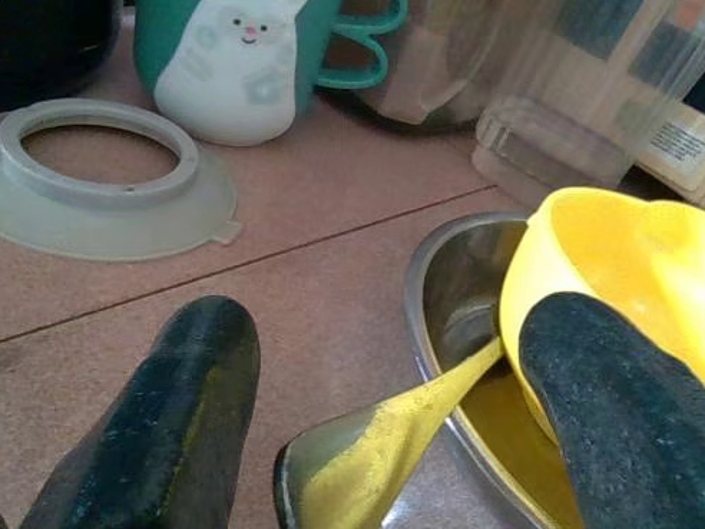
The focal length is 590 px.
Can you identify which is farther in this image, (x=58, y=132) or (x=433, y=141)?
(x=433, y=141)

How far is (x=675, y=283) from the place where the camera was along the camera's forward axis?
21.0 cm

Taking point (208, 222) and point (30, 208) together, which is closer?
point (30, 208)

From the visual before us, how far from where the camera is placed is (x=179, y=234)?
0.198 m

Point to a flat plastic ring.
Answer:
[86, 178]

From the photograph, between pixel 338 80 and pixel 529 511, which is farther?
pixel 338 80

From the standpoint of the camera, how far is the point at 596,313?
0.295 feet

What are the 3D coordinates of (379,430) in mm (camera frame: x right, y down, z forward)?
(5, 33, 112)

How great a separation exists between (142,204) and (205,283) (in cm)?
3.7

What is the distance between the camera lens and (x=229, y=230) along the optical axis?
211mm

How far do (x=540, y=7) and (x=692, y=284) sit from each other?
157mm

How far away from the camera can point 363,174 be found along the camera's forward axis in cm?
27.9

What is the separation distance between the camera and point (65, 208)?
0.614ft

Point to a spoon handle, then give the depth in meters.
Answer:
(367, 450), 0.106 meters

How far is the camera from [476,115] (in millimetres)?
341

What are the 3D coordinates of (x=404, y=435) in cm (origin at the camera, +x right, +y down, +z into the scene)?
(1.0, 3.4, 11.4)

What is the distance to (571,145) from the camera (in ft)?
1.008

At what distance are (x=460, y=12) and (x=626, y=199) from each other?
0.136m

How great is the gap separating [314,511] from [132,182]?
15.7cm
